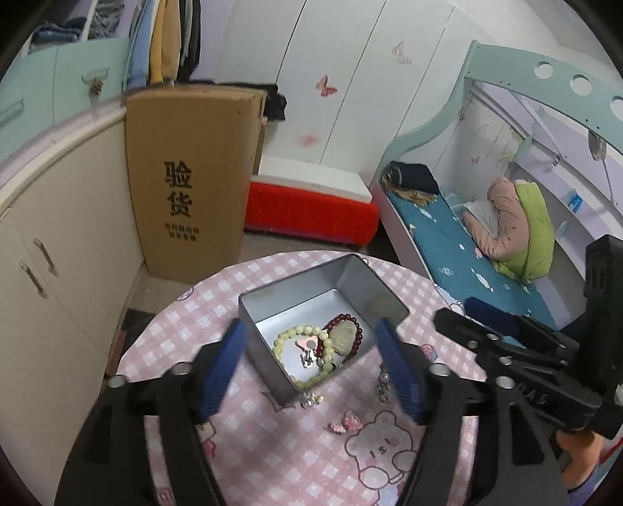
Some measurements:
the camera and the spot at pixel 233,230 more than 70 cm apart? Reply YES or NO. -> YES
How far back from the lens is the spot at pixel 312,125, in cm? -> approx. 127.1 cm
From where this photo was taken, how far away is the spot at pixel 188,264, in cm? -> approx. 97.0 cm
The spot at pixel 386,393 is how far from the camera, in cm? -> approx. 22.6 cm
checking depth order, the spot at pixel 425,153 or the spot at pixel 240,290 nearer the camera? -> the spot at pixel 240,290
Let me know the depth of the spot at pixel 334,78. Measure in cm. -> approx. 106.2 cm
